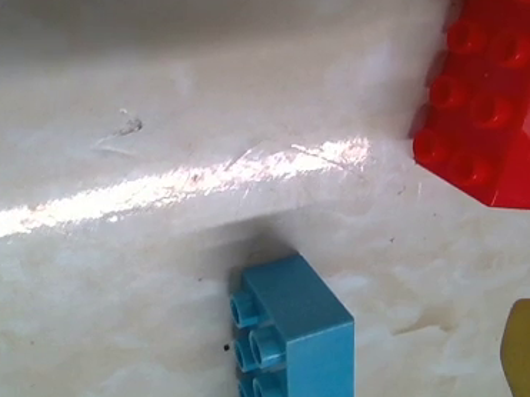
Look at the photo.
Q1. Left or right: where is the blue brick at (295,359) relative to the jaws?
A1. Pretty sure it's right.

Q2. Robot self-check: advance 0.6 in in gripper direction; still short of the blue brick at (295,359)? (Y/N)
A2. Y

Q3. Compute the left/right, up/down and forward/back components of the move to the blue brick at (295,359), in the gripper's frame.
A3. You'd move 0.7 in to the right, 1.7 in down and 1.1 in forward.

